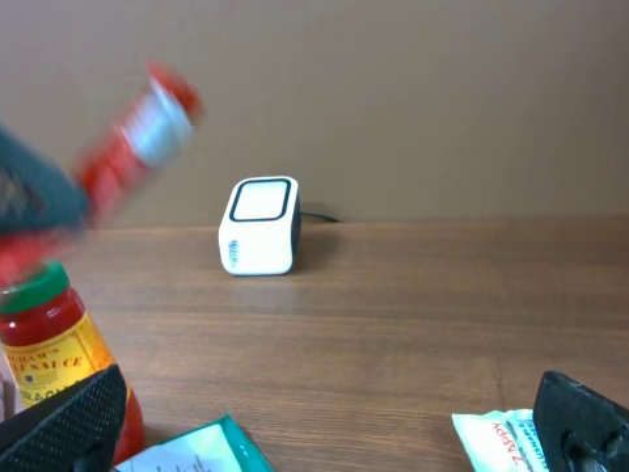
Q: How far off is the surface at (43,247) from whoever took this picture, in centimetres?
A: 15.1
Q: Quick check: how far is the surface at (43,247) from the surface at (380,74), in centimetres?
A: 47.9
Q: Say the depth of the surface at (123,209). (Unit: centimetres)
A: 70.9
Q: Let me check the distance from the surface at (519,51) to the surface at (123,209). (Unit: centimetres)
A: 62.4
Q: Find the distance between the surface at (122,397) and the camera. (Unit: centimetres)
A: 9.7
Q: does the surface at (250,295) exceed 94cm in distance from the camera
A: No.
